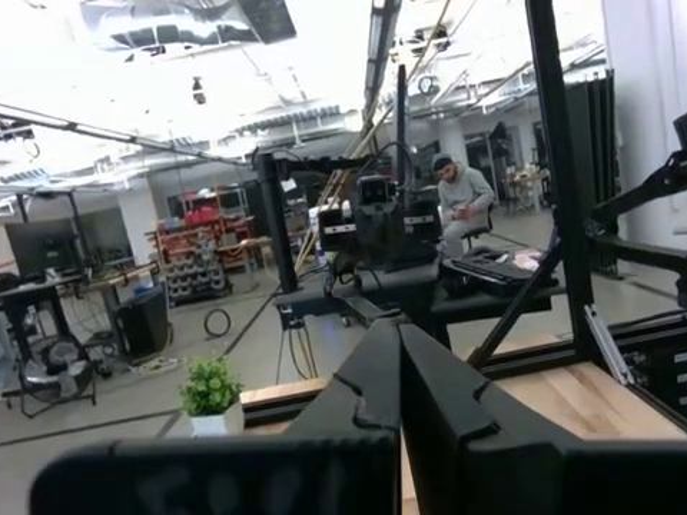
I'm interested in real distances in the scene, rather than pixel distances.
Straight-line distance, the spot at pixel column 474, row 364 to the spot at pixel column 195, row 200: 4.52 m.
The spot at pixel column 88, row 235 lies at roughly 4.65 m from the camera.
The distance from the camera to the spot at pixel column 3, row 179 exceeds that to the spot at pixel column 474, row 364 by 3.63 m.
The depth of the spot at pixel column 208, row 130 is 4.75 m.
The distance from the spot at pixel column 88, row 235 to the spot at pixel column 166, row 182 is 0.92 m.
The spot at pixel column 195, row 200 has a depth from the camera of 4.93 m.
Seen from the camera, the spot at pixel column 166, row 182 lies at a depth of 4.85 m.
